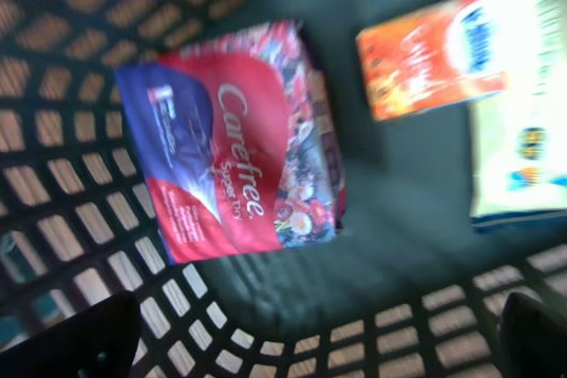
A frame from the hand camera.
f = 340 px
[request] Estimate the distance from the fingertips to the small orange tissue packet.
[reply] 16.7 cm
